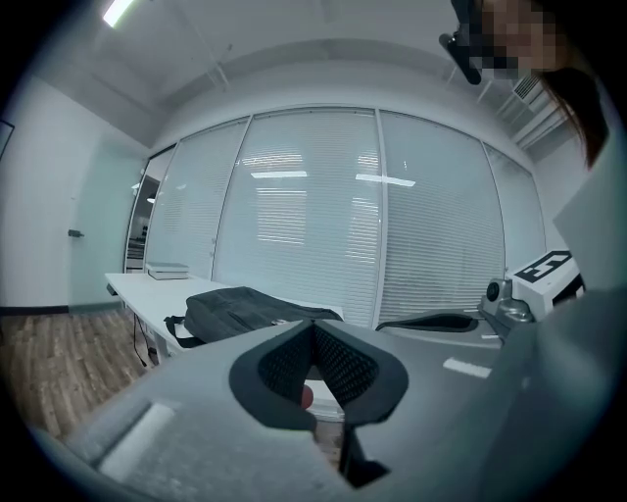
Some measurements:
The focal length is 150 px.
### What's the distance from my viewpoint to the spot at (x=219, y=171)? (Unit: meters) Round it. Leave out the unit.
1.05

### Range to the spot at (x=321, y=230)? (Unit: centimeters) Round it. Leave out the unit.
88

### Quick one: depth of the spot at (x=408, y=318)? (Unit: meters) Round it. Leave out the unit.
0.13

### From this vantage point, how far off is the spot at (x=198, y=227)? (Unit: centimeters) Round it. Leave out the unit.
100

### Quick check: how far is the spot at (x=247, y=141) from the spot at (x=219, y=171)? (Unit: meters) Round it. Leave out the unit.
0.35

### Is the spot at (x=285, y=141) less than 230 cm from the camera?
Yes

